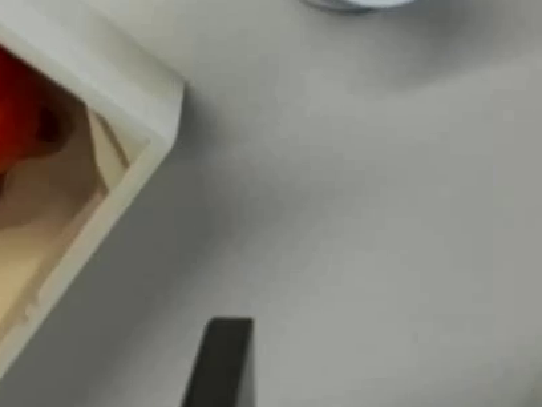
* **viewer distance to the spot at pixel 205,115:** 11 inches
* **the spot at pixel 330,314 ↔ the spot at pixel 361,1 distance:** 4 inches
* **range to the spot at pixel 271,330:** 11 inches
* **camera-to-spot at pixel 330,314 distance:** 11 inches
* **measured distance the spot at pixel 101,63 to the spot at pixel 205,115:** 2 inches
